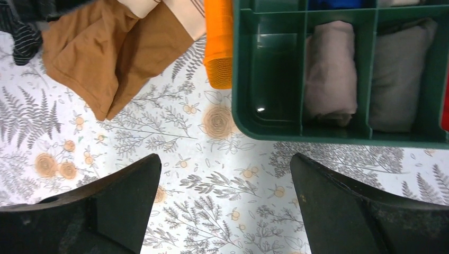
sideways move needed to align with the orange cylinder seen at (217, 20)?
Answer:
left: 1.0 cm
Where does the black garment seen at (27, 37) sit, left or right, with respect to the gripper?
Answer:
left
how far do the fingers have to go forward to get to the black garment seen at (27, 37)
Answer:
20.7 cm
Robot self-check: advance 30 cm in gripper direction; still short of the orange cylinder seen at (217, 20)? Write 1 for yes and 0 for no.
Answer:
0
